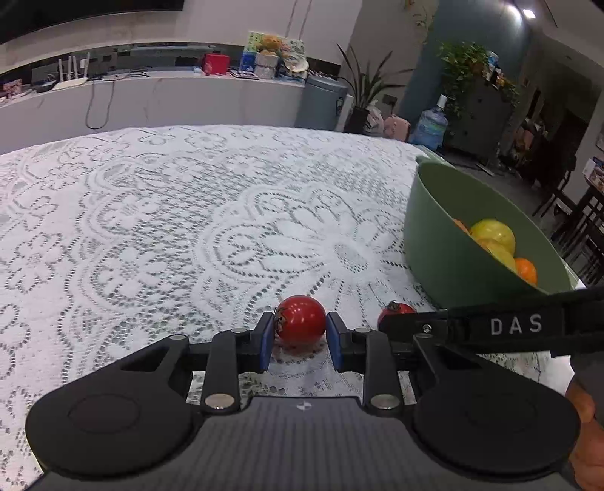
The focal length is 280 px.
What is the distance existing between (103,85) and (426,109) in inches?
106.47

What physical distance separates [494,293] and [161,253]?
0.812 feet

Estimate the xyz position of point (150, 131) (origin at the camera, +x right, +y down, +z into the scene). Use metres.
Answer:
(-0.229, -0.181, 0.349)

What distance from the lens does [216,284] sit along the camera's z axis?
18.8cm

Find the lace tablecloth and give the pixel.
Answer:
(170,226)

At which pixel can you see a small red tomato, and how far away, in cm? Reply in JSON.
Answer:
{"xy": [301, 319], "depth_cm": 14.3}

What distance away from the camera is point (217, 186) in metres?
0.280

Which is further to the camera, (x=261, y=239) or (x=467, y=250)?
(x=261, y=239)

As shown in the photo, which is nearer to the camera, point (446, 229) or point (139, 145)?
point (446, 229)

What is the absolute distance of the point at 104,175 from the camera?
0.813 ft

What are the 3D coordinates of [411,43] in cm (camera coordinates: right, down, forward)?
(92.3, -178.3, 178.1)

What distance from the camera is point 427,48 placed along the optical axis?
184.9 centimetres

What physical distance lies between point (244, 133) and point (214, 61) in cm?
133.8

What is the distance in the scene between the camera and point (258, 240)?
235 millimetres

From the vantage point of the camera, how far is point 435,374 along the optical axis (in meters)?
0.068

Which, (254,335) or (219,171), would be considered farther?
(219,171)

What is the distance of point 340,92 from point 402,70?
1017 millimetres

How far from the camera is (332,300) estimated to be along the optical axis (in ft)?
0.672

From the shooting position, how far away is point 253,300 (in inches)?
7.37
